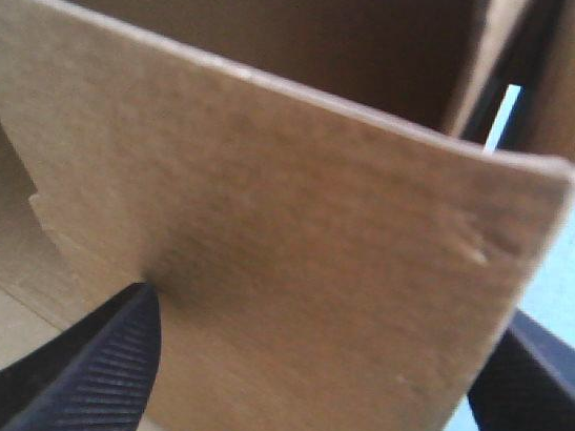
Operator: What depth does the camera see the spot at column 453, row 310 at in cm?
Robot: 7.8 centimetres.
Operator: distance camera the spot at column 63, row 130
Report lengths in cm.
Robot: 10.5 centimetres.
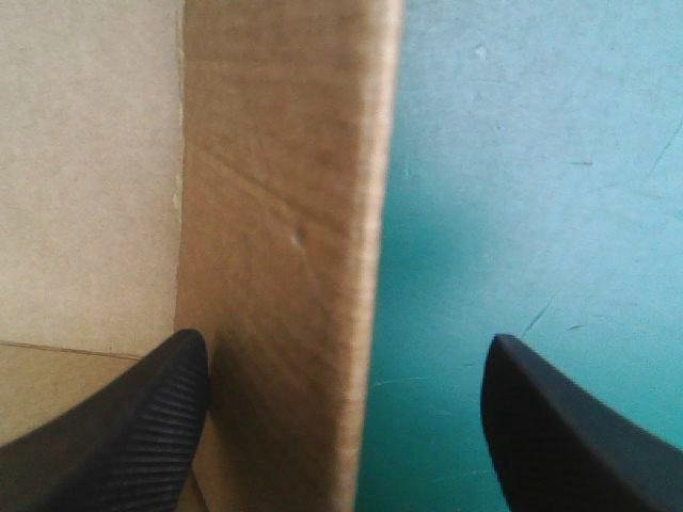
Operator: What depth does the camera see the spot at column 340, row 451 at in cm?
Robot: 8.6 centimetres.
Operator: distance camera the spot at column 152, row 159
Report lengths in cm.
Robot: 14.7 centimetres.
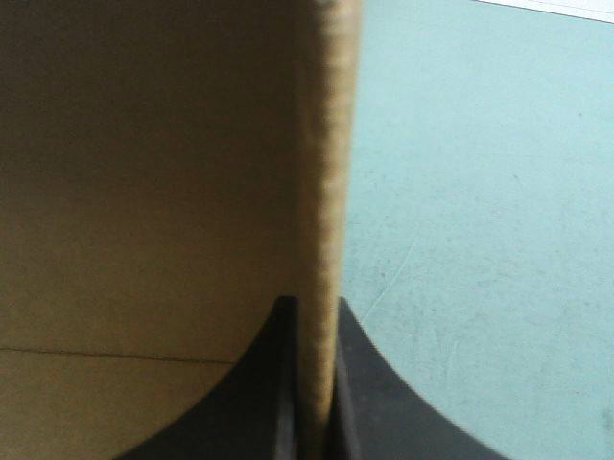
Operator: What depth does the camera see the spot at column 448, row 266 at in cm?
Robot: 25.4 centimetres.
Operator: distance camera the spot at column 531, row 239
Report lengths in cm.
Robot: 26.7 centimetres.
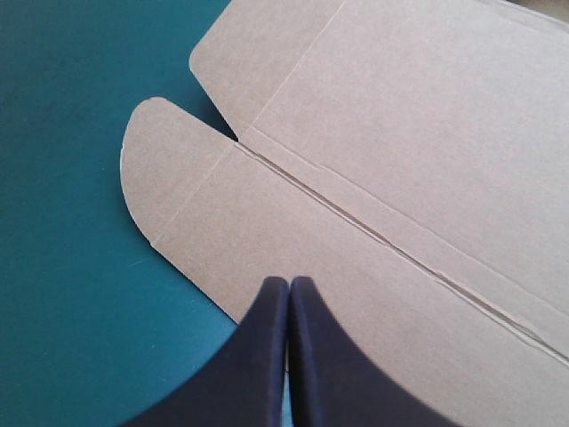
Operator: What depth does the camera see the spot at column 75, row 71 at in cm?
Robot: 43.7 centimetres.
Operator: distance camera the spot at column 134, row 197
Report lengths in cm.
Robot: 33.9 centimetres.
